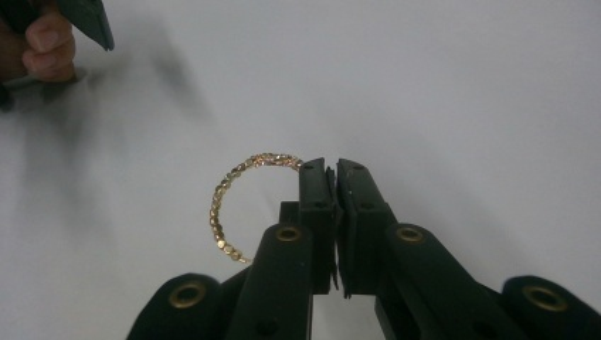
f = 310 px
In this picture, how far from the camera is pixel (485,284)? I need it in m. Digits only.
0.152
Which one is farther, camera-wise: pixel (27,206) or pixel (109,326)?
pixel (27,206)
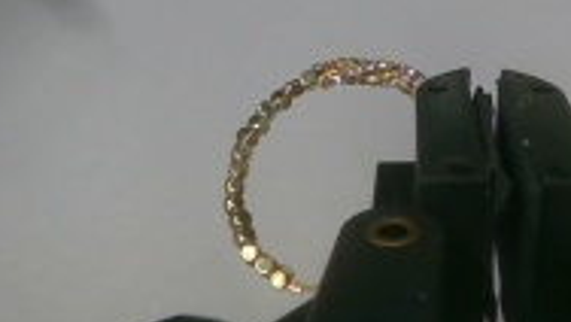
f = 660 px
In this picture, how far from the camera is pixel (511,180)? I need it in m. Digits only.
0.081
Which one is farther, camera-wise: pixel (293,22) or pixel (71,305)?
pixel (293,22)
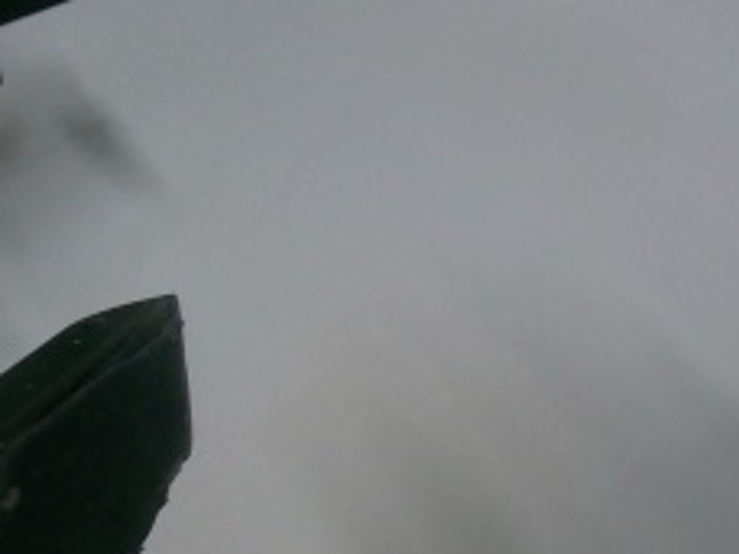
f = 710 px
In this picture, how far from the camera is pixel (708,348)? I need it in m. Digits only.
0.228
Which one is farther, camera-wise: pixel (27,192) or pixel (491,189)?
pixel (27,192)
